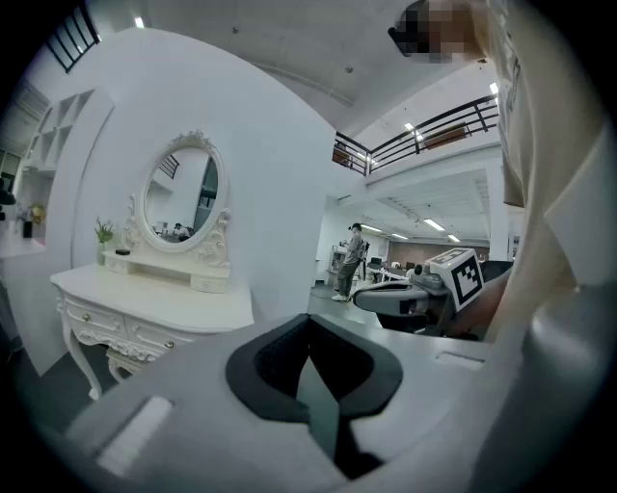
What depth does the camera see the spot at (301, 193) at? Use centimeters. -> That's 104.3 cm.
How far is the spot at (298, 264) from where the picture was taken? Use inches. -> Estimated at 41.7 in.
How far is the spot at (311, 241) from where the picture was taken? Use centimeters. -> 110.0 cm.
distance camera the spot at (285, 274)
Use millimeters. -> 1021 mm.
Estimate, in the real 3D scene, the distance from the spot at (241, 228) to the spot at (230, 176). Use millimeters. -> About 352 mm.
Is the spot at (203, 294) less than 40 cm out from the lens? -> No.
